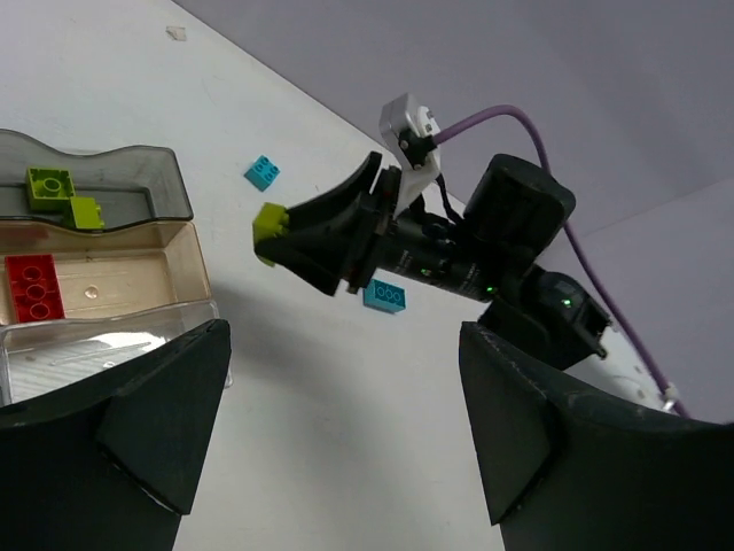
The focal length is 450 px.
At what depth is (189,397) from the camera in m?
0.115

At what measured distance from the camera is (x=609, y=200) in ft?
2.984

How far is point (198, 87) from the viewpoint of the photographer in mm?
567

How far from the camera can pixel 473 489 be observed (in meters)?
0.656

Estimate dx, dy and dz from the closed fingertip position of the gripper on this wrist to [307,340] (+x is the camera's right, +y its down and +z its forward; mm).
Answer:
(-56, 57, 399)

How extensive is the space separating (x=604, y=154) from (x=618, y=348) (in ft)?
1.913

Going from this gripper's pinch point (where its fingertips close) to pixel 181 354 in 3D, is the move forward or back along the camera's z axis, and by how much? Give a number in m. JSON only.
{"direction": "back", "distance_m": 0.039}

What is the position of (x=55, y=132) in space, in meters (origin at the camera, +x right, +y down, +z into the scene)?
(-0.293, -0.143, 0.431)

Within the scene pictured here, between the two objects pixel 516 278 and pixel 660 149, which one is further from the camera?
pixel 660 149

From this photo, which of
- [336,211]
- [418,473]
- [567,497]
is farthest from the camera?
[418,473]

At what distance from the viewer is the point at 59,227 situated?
1.154ft

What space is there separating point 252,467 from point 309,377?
12.0 cm

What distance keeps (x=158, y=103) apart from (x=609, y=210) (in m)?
0.871

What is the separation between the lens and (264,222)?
0.381 metres

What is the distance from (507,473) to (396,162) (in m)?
0.752

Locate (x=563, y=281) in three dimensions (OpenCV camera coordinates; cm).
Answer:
(16.9, 0.2, 36.8)

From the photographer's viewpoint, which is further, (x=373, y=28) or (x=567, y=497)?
(x=373, y=28)

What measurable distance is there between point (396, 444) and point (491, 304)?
12.14 inches

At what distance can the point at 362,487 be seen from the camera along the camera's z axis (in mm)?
529

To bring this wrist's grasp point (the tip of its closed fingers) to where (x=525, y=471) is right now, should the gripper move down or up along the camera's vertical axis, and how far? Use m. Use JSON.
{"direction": "down", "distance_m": 0.021}

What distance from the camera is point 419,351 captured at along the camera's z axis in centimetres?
67.9

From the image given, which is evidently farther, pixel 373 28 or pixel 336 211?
pixel 373 28

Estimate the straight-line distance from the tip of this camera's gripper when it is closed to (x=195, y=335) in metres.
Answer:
0.047

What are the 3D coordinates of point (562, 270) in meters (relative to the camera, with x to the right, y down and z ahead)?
(0.471, -0.022, 1.034)

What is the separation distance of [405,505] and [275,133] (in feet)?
1.716

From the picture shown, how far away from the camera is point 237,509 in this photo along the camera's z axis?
0.425m

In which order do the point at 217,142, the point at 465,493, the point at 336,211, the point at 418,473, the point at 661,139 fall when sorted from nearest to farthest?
the point at 336,211
the point at 217,142
the point at 418,473
the point at 465,493
the point at 661,139
